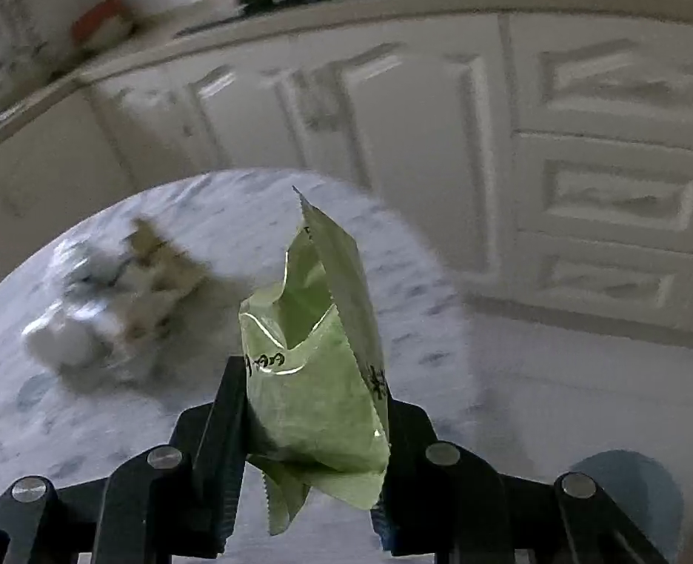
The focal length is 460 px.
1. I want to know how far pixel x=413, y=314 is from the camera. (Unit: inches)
11.2 in, roughly.
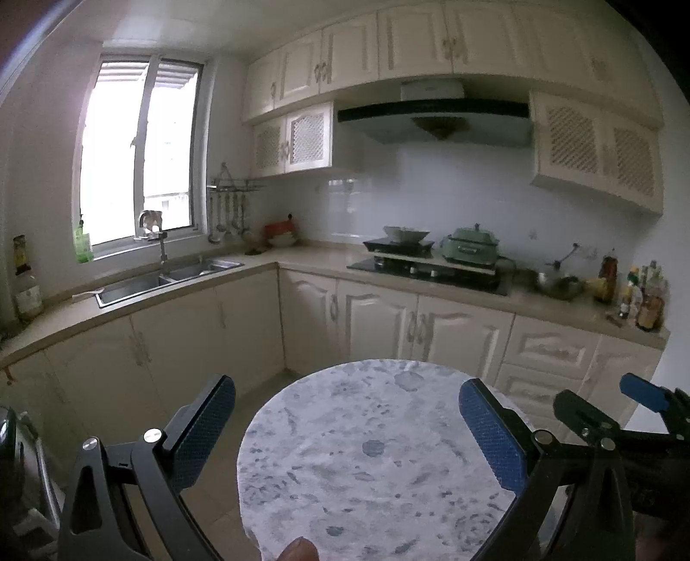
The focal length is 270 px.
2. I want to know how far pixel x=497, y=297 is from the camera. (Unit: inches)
42.4 in, roughly.
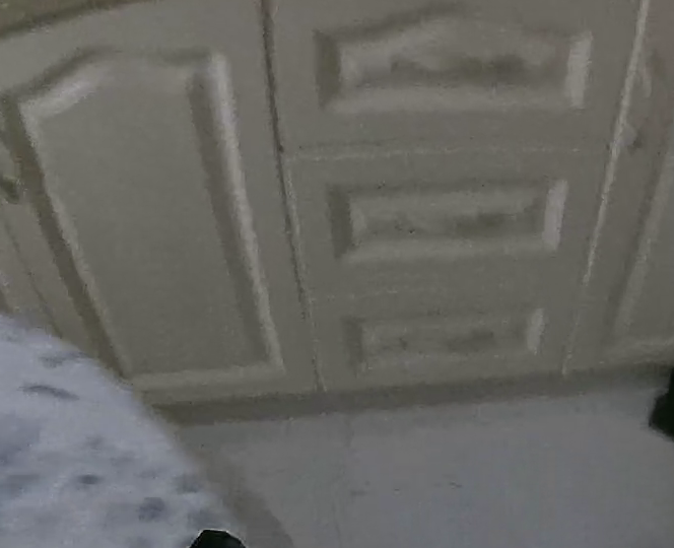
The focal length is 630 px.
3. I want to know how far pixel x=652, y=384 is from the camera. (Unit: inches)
41.4 in, roughly.
